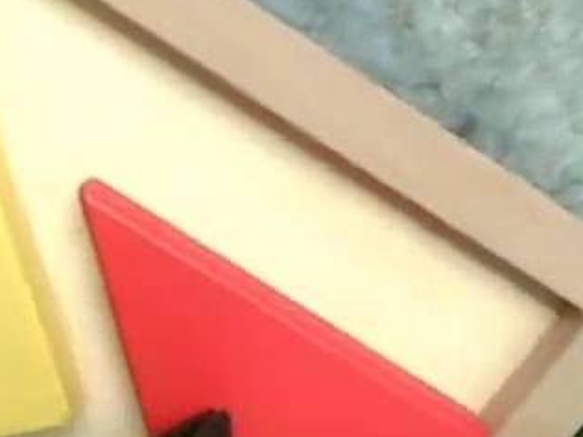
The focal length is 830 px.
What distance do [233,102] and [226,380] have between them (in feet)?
0.127

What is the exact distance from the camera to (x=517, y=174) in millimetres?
117

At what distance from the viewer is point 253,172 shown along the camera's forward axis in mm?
114

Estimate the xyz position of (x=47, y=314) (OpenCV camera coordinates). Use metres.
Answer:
(-0.034, 0.013, 0.113)

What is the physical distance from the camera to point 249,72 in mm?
104

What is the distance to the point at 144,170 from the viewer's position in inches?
4.49

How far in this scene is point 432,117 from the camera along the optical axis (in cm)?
11.5

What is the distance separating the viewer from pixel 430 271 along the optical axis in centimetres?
11.7

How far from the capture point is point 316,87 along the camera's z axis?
4.13 inches

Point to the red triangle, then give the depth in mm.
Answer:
(279, 397), 117 mm

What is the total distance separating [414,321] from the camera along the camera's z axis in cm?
11.9

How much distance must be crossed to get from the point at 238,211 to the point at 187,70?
0.78 inches

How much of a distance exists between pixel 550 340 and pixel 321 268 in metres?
0.034

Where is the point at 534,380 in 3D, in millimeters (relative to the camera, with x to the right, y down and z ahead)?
(34, 23, 116)
